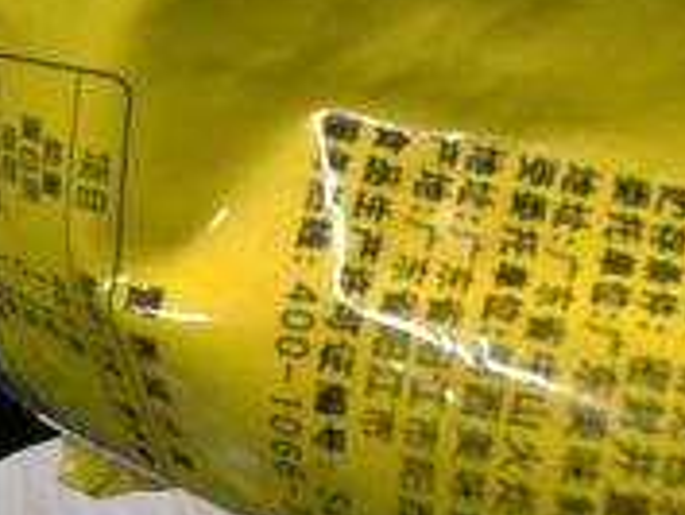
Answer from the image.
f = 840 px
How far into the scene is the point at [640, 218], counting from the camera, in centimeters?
6.1 centimeters
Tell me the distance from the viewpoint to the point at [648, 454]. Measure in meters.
0.055 meters
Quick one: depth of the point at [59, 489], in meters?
0.354 meters
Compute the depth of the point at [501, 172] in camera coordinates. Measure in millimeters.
64 millimeters
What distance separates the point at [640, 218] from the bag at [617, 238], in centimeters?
0.2 centimeters
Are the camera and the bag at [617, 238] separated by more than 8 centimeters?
no
